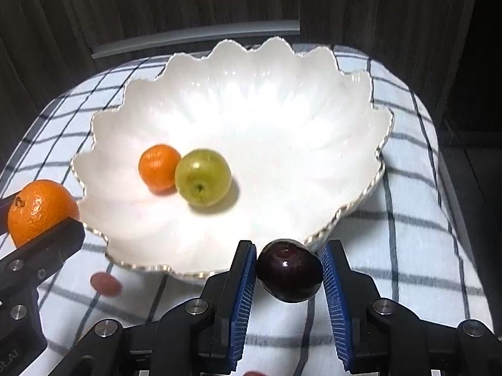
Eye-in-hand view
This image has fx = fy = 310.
**Question:** Pick the item nearer the photo's left edge: the green fruit near (203, 177) or the dark fruit near (289, 272)?
A: the green fruit
B: the dark fruit
**Answer:** A

**Question:** If you could just squeeze the green fruit near (203, 177) through an opening, would the dark fruit near (289, 272) make it through that same opening?
A: no
B: yes
**Answer:** B

**Question:** Would turning the camera right reduce the error in centring the blue-and-white checked cloth near (399, 238)?
A: yes
B: no
**Answer:** A

**Question:** Is the strip of image to the left of the blue-and-white checked cloth near (399, 238) wider than the strip to its right?
A: no
B: yes
**Answer:** B

**Question:** To fill a windowsill from end to end, which would you need a smaller number of, the dark fruit near (289, 272) or the white scalloped bowl near (300, 133)?
A: the dark fruit
B: the white scalloped bowl
**Answer:** B

**Question:** If this image were projected onto a thin translucent screen, which side of the green fruit near (203, 177) would the dark fruit near (289, 272) seem to be on, right or left, to someone standing beside the projector?
A: right
B: left
**Answer:** A

